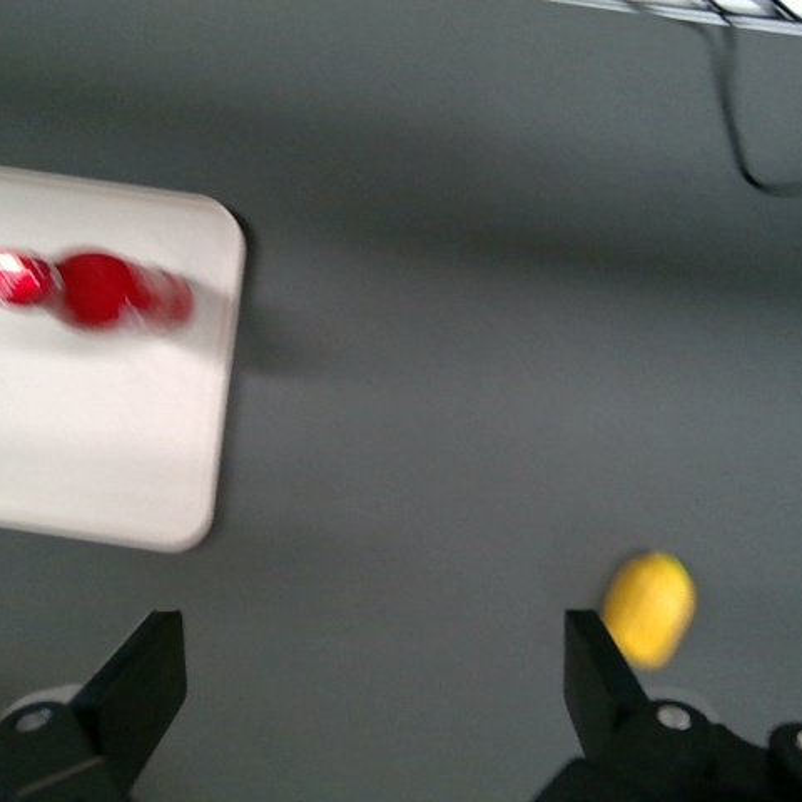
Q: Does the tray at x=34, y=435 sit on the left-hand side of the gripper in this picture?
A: Yes
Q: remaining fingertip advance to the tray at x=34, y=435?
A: 13.2 inches
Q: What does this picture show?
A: A gripper's two black fingers are over a grey surface with a red bottle on a pale tray at the left and a small yellow object at the right.
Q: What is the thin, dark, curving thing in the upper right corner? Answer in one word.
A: Cable
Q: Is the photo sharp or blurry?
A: Somewhat blurry
